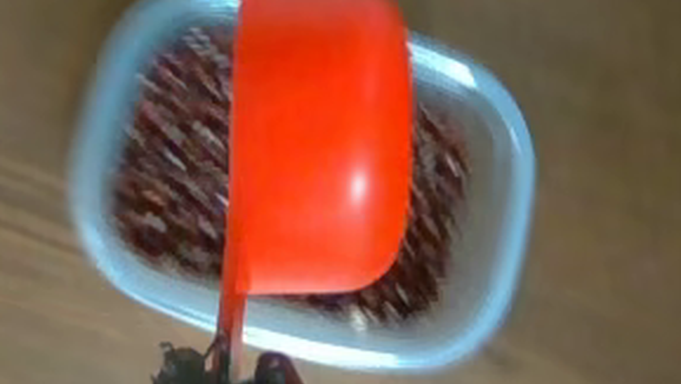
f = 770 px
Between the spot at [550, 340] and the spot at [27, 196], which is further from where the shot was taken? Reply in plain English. Of the spot at [27, 196] and the spot at [550, 340], the more distant from the viewpoint is the spot at [550, 340].
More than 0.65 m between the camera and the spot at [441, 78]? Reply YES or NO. NO.
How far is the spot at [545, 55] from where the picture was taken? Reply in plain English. From the viewpoint of this photo, the spot at [545, 55] is 0.390 m away.
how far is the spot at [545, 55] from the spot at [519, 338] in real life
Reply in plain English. The estimated distance from the spot at [545, 55] to the spot at [519, 338] is 0.137 m.
